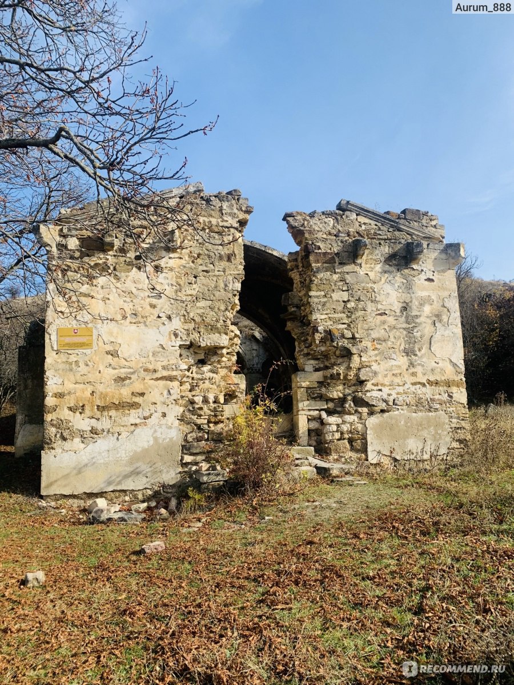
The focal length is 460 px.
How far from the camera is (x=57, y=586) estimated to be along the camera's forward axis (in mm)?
3850

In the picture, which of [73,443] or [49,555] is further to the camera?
[73,443]

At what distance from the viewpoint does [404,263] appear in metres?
8.24

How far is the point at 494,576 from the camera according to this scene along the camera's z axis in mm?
3340

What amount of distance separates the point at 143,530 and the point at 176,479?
1410mm

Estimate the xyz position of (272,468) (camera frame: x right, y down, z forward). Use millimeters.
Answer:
(202, 1690, 6121)

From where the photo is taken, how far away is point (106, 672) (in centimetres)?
267

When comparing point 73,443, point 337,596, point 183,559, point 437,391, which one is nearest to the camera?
point 337,596

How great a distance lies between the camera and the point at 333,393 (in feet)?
25.2

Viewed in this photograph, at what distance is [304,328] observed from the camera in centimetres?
809

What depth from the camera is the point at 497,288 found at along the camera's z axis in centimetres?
2389

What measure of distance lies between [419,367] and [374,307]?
1309 millimetres

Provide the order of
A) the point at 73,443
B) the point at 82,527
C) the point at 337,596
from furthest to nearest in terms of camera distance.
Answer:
the point at 73,443, the point at 82,527, the point at 337,596

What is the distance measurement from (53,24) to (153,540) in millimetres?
5127

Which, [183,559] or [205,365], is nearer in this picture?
[183,559]

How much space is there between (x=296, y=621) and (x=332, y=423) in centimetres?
471

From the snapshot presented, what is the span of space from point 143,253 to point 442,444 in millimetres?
6083

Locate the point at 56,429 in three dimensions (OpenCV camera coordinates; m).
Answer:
(-2.89, 1.25, 6.59)

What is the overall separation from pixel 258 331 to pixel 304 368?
10376 millimetres

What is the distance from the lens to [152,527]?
5.43 m

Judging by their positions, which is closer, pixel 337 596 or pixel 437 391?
pixel 337 596

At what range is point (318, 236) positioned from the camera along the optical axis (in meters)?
8.07

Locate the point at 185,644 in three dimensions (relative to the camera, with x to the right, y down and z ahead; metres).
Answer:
(-0.44, 1.85, 2.79)
